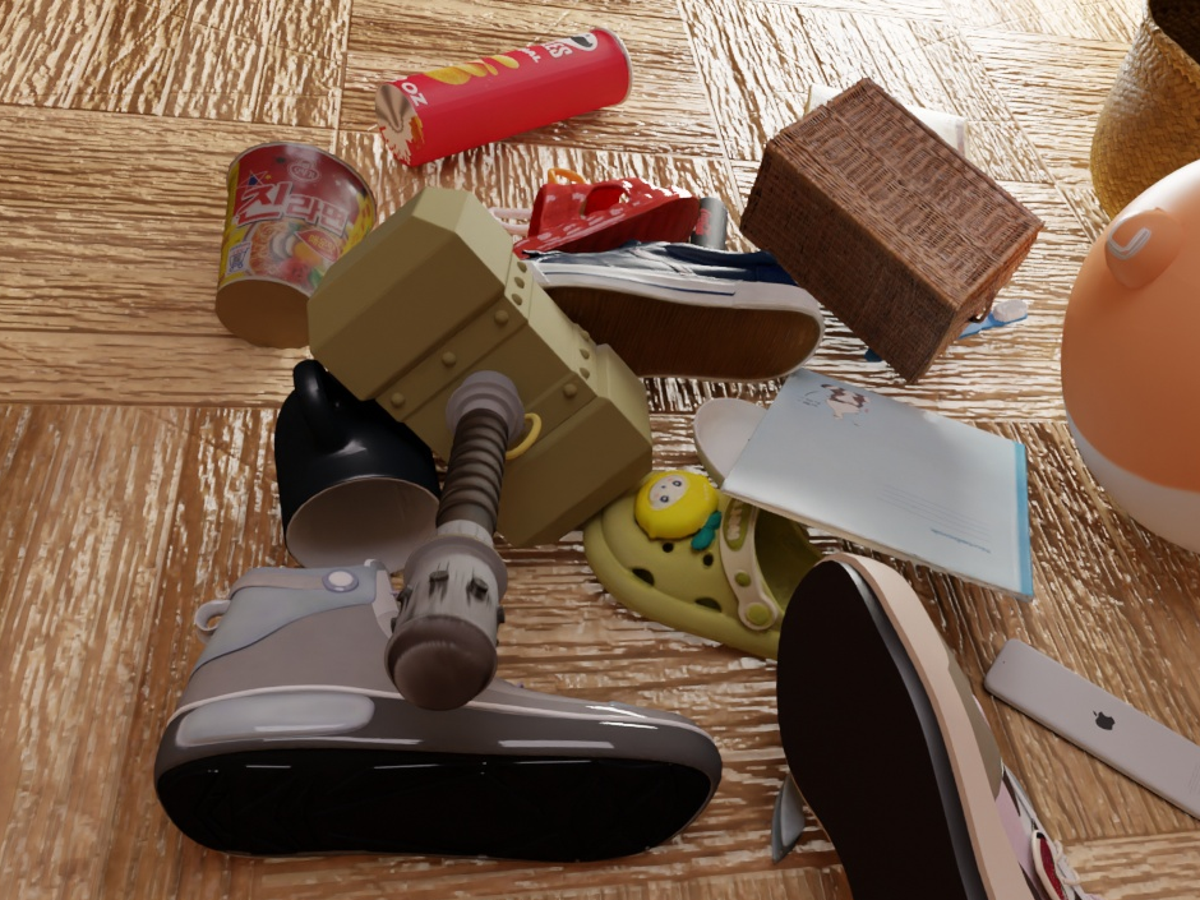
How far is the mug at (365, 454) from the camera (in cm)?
65.1
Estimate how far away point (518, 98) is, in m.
0.963
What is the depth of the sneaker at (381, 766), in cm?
58.8
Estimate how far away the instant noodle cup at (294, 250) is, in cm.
78.4
